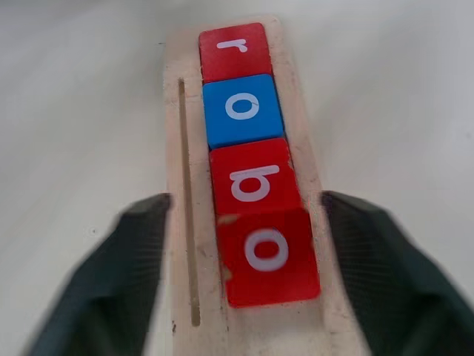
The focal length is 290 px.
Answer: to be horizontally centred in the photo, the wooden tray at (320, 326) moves left.
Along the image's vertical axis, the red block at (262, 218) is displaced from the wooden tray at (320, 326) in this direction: up.
